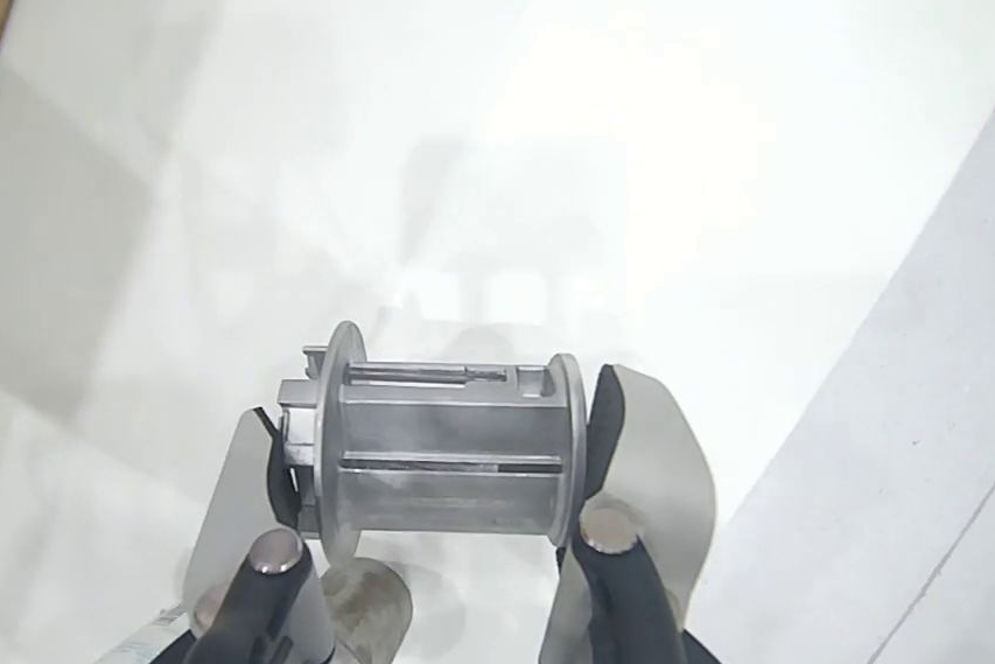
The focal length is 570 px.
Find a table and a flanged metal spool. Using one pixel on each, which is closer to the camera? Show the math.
Table: at (548, 58), depth ≈ 16.7 cm
Flanged metal spool: at (456, 469), depth ≈ 10.9 cm
Depths: 10.9 < 16.7
Closer to the camera: flanged metal spool
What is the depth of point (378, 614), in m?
0.19
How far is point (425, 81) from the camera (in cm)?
17.4
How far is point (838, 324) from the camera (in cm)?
16.6
